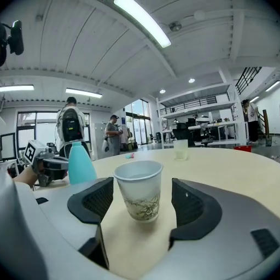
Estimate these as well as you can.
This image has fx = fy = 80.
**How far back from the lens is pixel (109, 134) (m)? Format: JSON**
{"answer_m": 2.27}

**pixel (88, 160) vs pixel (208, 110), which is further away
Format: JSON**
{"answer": "pixel (208, 110)"}

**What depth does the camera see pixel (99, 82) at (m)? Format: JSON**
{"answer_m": 2.21}

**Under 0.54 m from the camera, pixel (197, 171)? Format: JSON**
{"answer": true}

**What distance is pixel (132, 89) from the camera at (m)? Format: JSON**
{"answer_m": 3.02}

